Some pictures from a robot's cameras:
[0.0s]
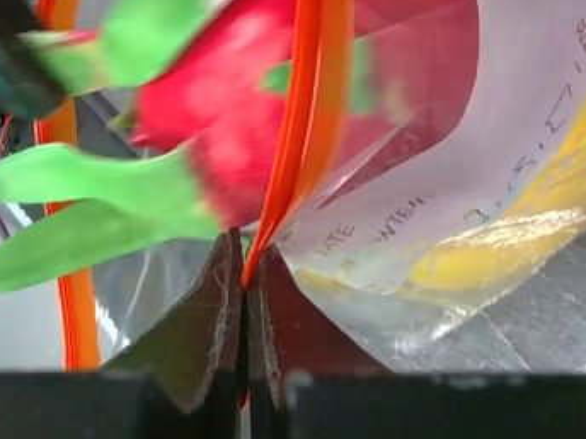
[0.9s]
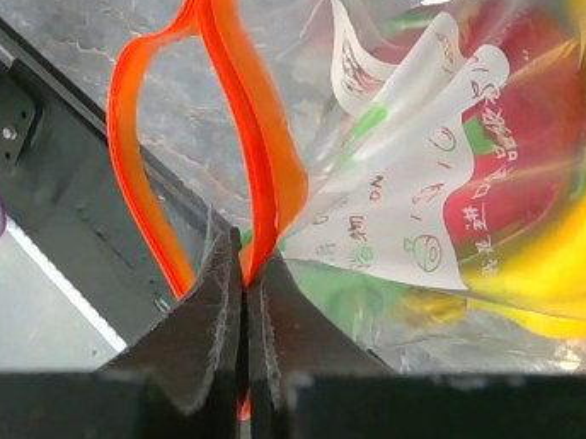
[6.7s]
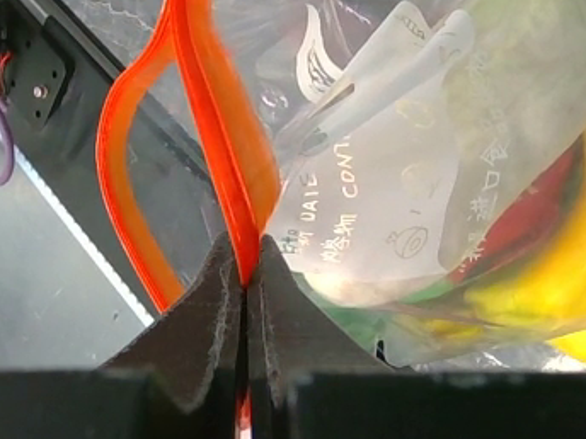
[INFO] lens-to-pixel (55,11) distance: 20 in
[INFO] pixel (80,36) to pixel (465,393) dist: 20 in
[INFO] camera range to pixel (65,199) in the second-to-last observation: 20 in
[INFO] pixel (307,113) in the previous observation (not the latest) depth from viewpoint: 15 in
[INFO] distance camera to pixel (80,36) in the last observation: 19 in
